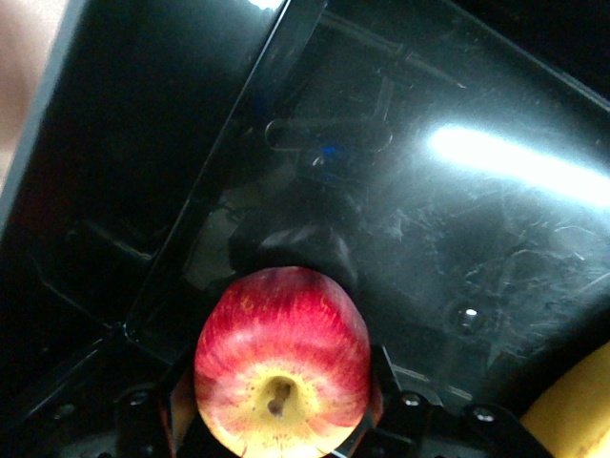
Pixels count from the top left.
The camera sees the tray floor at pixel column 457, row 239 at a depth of 17.5 centimetres.
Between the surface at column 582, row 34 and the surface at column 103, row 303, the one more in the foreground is the surface at column 582, row 34.
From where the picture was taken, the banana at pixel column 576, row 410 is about 16.4 centimetres away.
